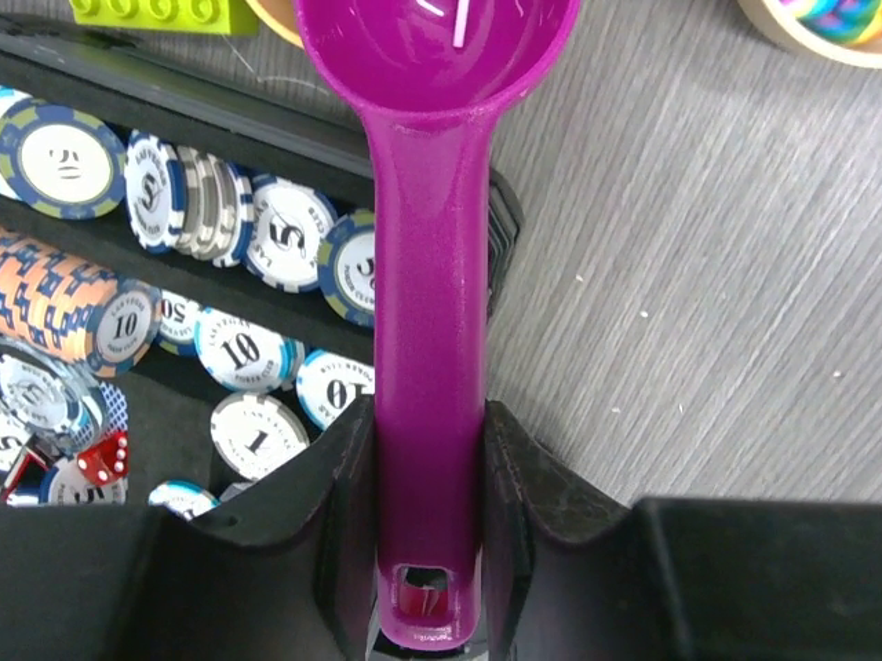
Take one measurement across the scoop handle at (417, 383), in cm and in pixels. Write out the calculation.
Physical span ≈ 2.1 cm
Opposite edges: (376, 383), (484, 383)
Span in the image = 484 - 376 = 108 px
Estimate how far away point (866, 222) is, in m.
0.190
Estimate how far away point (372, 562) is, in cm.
11.1
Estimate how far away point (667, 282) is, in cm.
21.5
